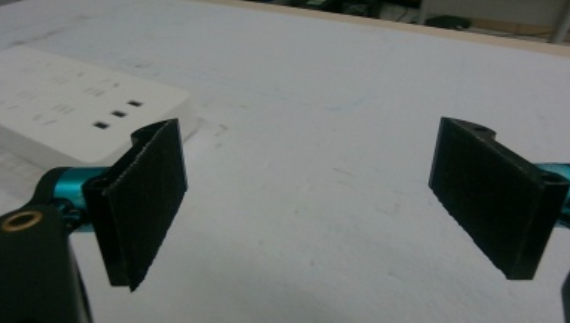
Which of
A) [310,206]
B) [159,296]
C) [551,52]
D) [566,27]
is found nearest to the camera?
[159,296]

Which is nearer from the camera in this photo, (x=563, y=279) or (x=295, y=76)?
(x=563, y=279)

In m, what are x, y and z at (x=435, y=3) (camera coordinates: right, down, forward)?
(0.738, -0.774, 1.566)

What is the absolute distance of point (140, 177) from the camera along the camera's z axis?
7.9 centimetres

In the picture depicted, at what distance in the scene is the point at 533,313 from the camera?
0.466ft

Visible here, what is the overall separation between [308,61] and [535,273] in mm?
286

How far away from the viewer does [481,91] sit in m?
0.279

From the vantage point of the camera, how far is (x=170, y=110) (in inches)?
8.43

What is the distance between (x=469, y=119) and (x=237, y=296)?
21.3 cm

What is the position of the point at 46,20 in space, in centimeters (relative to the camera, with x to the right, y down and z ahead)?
(-34.1, -20.2, 45.2)

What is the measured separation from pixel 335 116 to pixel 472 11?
167.0 cm

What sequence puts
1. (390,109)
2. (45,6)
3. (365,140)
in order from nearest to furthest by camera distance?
(365,140), (390,109), (45,6)

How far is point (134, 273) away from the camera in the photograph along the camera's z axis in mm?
75

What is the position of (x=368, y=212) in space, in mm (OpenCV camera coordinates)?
(47, 29, 185)

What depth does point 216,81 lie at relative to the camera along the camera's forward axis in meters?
0.303

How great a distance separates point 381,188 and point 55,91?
0.241 metres

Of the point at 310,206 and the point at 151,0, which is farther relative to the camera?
the point at 151,0

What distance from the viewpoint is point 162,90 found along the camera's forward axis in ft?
0.762

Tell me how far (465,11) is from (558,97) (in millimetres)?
1565

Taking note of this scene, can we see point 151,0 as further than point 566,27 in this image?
No

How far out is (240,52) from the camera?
35.0cm

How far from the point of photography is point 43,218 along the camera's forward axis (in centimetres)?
6.4

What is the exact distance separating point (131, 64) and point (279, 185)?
0.237 meters
